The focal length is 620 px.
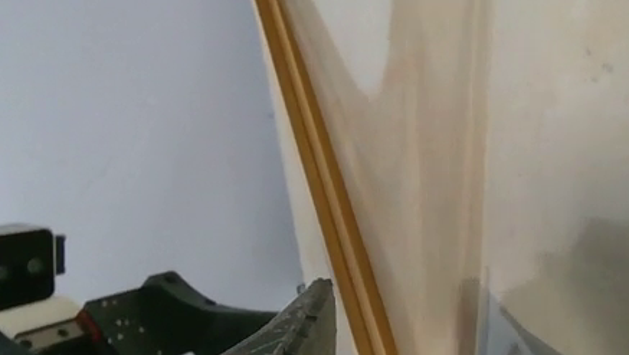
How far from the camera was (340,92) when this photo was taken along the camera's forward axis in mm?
339

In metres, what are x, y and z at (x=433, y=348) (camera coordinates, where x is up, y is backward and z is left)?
(-0.072, -0.255, -0.051)

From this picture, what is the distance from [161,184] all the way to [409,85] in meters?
0.53

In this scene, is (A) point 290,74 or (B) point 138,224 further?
(B) point 138,224

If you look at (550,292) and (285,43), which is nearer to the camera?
(550,292)

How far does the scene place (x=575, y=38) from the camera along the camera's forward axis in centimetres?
11.7

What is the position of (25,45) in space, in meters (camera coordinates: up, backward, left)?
(0.129, -0.669, 0.280)

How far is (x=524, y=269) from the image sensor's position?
0.16 metres

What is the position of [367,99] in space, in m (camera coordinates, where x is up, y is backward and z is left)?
(0.035, -0.287, -0.025)

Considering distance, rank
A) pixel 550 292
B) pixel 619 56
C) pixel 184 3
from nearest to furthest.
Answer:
1. pixel 619 56
2. pixel 550 292
3. pixel 184 3

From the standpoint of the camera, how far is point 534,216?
0.15 metres

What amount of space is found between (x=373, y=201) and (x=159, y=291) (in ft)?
0.48

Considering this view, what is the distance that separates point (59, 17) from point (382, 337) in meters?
0.51

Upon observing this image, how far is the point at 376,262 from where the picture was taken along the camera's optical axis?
1.094ft

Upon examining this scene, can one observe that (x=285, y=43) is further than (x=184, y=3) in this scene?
No

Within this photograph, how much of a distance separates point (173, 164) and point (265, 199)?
10.7 cm

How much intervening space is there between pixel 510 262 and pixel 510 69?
0.05m

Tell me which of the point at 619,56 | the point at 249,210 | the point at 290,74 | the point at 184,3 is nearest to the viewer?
the point at 619,56

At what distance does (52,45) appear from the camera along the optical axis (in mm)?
673

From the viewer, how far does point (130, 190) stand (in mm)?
713

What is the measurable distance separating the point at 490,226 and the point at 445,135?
0.04 metres

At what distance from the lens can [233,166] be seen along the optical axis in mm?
724

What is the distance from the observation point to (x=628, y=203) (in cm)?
10.9
